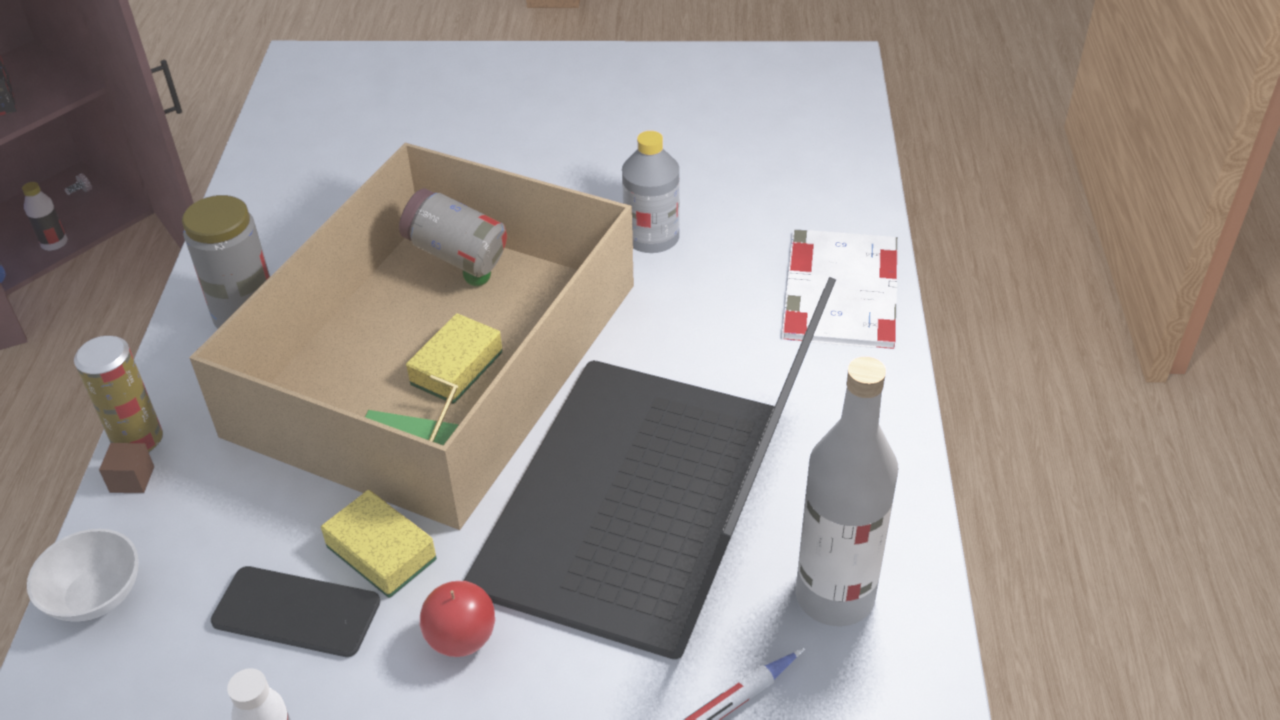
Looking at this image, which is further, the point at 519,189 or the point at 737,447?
the point at 519,189

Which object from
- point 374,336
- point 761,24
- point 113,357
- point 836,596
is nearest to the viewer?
point 836,596

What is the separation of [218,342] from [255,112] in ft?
1.948

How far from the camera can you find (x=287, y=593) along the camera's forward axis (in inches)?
50.09

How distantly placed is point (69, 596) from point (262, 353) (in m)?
0.318

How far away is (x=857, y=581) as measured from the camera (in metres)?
1.196

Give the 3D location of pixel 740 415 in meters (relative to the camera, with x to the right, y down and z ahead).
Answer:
(0.107, 0.059, 1.418)

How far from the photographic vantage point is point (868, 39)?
3.193 m

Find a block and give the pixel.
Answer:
(126, 468)

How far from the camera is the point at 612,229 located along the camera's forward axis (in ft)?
4.828

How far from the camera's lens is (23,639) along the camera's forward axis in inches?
49.28

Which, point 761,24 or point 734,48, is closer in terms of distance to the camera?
point 734,48

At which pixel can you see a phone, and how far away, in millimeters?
[296, 611], 1258 millimeters

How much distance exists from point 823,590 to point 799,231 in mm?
558

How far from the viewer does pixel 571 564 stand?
4.211 ft

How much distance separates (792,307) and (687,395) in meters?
0.185

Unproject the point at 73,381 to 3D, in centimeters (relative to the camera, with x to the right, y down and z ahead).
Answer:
(-103.0, 3.9, 243.3)

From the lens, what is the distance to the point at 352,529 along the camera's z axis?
4.243ft

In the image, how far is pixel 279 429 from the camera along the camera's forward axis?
1.358m
